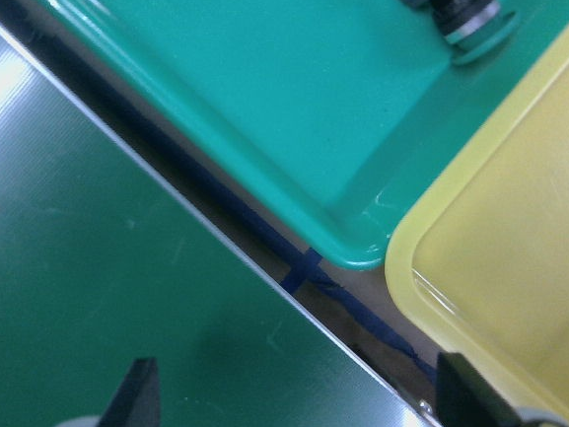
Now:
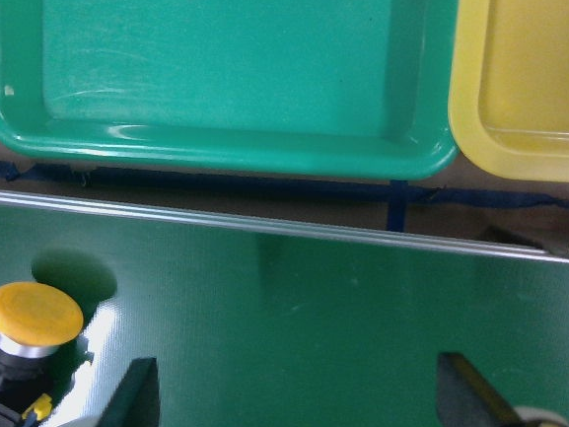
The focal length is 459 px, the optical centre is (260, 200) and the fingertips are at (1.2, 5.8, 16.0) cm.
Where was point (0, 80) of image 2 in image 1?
out of view
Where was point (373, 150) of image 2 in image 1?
[313, 212]
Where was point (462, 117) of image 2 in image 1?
[406, 239]
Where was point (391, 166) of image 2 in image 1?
[320, 236]
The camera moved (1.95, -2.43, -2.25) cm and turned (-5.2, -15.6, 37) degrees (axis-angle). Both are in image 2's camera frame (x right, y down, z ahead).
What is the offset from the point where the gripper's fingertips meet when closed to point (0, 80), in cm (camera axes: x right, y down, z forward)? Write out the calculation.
Match in image 1: out of view, so can't triangulate
Depth by eye ~ 24.1 cm
Right of the camera = (x - centre x) * depth / focal length = (0 - 260) * 24.1 / 459 = -13.7 cm
Down from the camera = (y - centre y) * depth / focal length = (80 - 200) * 24.1 / 459 = -6.3 cm
Offset = (right, down, depth) - fingertips = (-13.7, -6.3, 24.1) - (1.2, 5.8, 16.0) = (-14.9, -12.1, 8.1) cm
Between the fingers? no
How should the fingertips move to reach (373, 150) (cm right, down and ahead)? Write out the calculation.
Match in image 1: (313, 212)
Lens distortion: small
Corrected for the turn = (313, 212) rotated by (5.2, 15.6, -37) degrees = (421, 94)
Shift in y = 94 - 150 = -56 px
Pixels from centre = 94 - 200 = -106 px
Depth = (focal length * move down - pixels from centre * move ahead) / shift = (459 * (-2.43) - (-106) * (-2.25)) / (-56) = (-1115.37 - 238.5) / (-56) = -1353.87 / (-56) = 24.2 cm
Right of the camera = (x - centre x) * depth / focal length = (373 - 260) * 24.2 / 459 = 6.0 cm
Down from the camera = (y - centre y) * depth / focal length = (150 - 200) * 24.2 / 459 = -2.6 cm
Offset = (right, down, depth) - fingertips = (6.0, -2.6, 24.2) - (1.2, 5.8, 16.0) = (4.8, -8.4, 8.2) cm
Between the fingers? no
